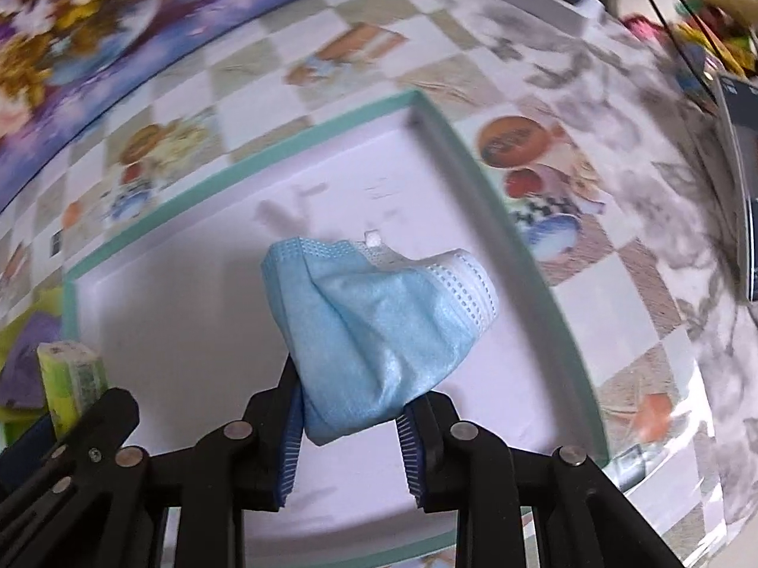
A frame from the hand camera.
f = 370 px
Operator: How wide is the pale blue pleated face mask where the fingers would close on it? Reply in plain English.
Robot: The pale blue pleated face mask: about 2.6 in.
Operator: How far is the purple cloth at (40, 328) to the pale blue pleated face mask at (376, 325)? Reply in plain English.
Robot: They're about 10.9 in apart.
